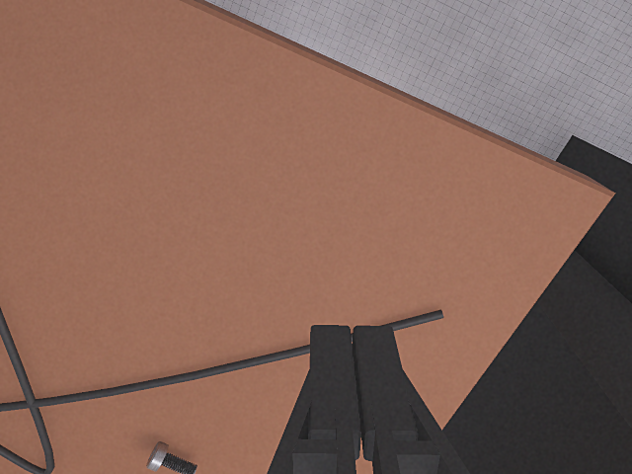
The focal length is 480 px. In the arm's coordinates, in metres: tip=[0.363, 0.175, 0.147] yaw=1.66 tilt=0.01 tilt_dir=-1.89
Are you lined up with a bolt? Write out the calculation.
Bolt: at (169, 460)
Where the gripper would land: (337, 194)
Error right in the image ≈ -0.092 m
Error up in the image ≈ -0.160 m
Image right, in the arm's axes = (cos(yaw), sin(yaw)) = (cos(1.66), sin(1.66)) = (-0.089, 0.996)
Image up, in the arm's axes = (-sin(yaw), cos(yaw)) = (-0.996, -0.089)
Move = error right × image right + error up × image up = -0.092 × (-0.089, 0.996) + (-0.160) × (-0.996, -0.089) = (0.168, -0.077) m
Goal = tip + move = (0.363, 0.175) + (0.168, -0.077) = (0.531, 0.098) m
Distance to move = √(0.168² + (-0.077)²) = 0.185 m
Lined up (within 0.02 m)? 0.185 ≥ 0.02, so no
